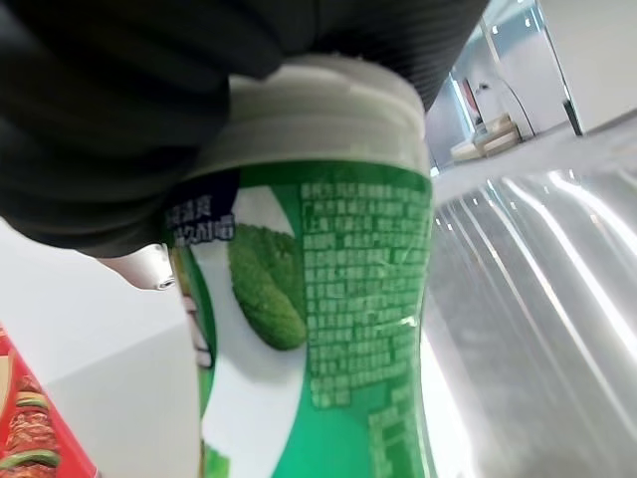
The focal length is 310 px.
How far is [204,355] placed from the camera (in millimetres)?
71

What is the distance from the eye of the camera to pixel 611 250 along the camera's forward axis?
0.225 m

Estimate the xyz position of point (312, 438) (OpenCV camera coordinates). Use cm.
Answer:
(0.2, 3.9, 6.6)

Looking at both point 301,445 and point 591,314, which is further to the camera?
point 591,314

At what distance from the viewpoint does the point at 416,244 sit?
0.067 meters

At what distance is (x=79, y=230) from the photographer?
72mm

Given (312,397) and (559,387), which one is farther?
(559,387)

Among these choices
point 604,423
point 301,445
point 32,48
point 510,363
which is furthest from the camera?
point 510,363

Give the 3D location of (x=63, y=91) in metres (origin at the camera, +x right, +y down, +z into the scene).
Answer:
(-0.037, -0.025, 0.049)

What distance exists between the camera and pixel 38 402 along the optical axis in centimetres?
18.6

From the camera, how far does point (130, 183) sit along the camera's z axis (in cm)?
6.6

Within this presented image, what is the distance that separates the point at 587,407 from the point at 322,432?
0.443 feet

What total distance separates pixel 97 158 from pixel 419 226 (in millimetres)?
66

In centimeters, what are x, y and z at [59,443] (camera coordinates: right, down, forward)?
(-14.5, 11.5, 18.7)

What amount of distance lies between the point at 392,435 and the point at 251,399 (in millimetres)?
32

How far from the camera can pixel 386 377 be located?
0.066m

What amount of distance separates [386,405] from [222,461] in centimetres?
3.7

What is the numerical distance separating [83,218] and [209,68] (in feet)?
0.142

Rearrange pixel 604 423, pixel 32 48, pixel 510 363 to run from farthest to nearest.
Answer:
pixel 510 363 > pixel 604 423 > pixel 32 48

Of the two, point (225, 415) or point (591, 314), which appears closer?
point (225, 415)

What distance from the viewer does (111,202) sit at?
0.069 m

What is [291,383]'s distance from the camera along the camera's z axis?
6.7cm

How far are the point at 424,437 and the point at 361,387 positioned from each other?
0.025 meters
